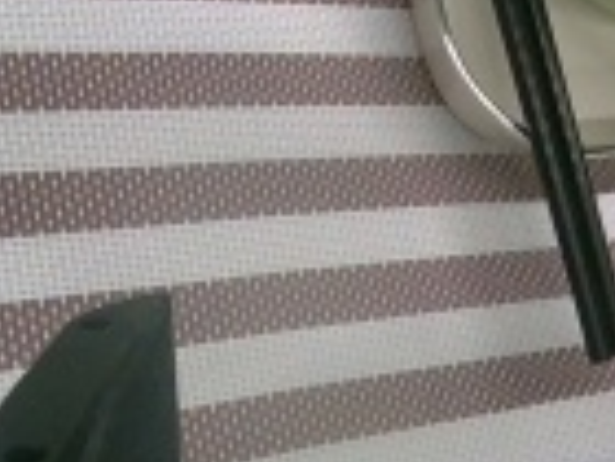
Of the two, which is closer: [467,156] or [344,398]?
[344,398]

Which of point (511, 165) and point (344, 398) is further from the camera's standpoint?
point (511, 165)

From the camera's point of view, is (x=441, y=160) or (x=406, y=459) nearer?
(x=406, y=459)

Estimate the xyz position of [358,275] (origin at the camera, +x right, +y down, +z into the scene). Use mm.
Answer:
(10, 9, 192)

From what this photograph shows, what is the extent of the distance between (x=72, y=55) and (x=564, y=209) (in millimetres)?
100

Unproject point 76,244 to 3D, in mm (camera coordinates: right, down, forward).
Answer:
(-40, 3, 171)

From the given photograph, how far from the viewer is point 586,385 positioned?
20.9cm

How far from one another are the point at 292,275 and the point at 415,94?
0.171 ft

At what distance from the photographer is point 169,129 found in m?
0.184

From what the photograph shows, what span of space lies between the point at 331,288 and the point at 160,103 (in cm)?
4.8

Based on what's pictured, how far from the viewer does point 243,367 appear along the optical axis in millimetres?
177

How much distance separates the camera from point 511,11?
197mm

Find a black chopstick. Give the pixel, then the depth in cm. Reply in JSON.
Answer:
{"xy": [524, 41], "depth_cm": 19.6}

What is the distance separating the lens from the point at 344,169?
19.8 centimetres

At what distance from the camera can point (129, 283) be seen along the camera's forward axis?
0.567ft

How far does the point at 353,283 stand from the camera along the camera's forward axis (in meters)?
0.191

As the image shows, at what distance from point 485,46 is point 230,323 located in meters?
0.088

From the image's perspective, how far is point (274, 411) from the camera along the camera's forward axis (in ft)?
0.581
